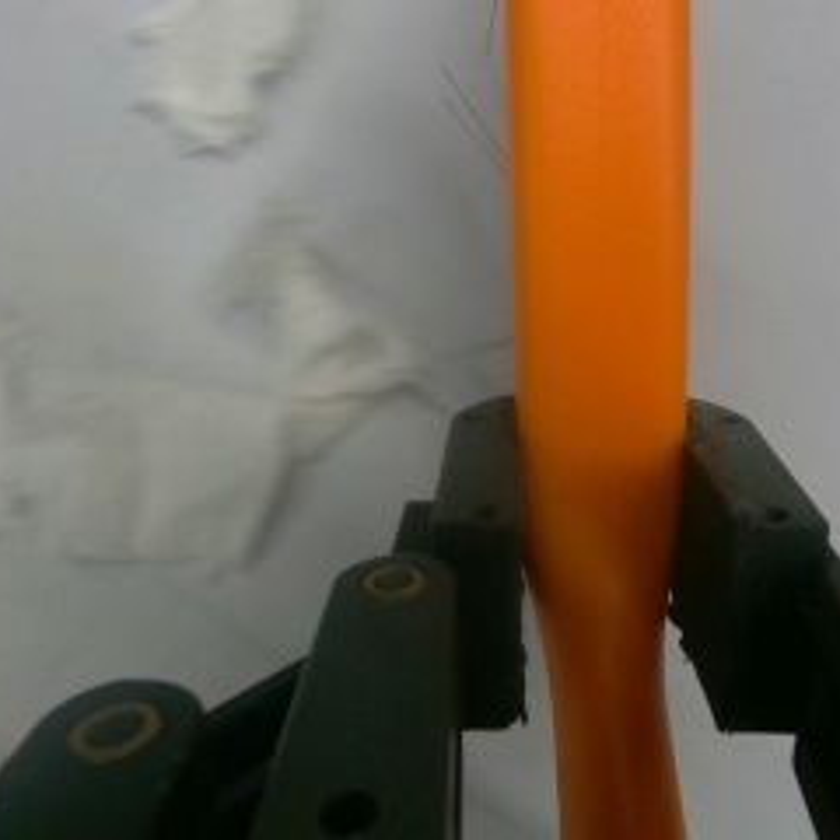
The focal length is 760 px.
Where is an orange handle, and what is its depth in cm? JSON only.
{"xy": [596, 50], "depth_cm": 8.4}
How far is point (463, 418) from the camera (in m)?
0.109
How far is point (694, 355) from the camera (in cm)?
17.2
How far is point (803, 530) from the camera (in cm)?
7.5
